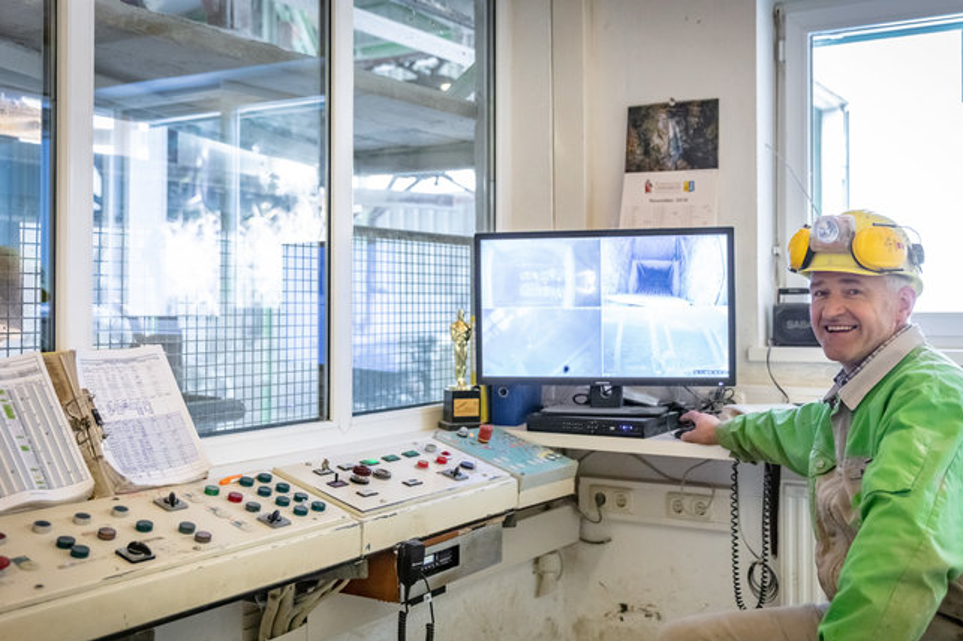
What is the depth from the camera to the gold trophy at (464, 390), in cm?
253.3
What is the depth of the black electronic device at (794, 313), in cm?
259.8
